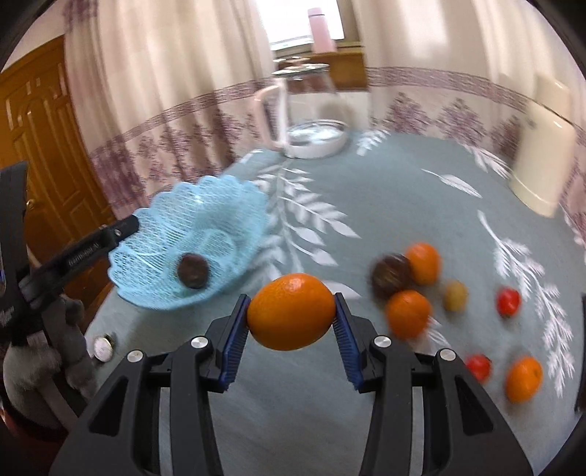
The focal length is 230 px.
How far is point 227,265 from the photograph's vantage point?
0.26 m

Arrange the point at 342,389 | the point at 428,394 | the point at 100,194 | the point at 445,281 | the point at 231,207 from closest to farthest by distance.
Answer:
the point at 428,394 → the point at 342,389 → the point at 445,281 → the point at 231,207 → the point at 100,194

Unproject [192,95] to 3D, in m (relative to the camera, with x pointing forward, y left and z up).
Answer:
(0.589, 0.331, 0.493)

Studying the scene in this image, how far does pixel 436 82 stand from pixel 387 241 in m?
0.47

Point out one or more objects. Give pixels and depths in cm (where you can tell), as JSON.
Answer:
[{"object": "cream thermos", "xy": [542, 147]}, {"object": "basket", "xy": [220, 205], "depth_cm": 32.0}]

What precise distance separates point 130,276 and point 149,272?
3.1 centimetres

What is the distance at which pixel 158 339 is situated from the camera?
197mm

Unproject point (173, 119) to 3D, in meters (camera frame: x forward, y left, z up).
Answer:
(0.667, 0.437, 0.452)

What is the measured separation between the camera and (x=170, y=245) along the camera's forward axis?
0.30 meters

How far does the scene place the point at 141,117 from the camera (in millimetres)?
826

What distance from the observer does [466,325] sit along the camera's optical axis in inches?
5.93

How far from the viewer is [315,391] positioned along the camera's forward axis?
0.15 meters

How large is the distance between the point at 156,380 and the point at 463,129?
674mm

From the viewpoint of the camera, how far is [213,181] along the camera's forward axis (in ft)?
1.04

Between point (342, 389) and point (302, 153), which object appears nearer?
point (342, 389)

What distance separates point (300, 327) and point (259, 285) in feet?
0.49

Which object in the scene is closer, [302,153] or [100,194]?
[302,153]

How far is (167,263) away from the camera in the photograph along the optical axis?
27.6cm
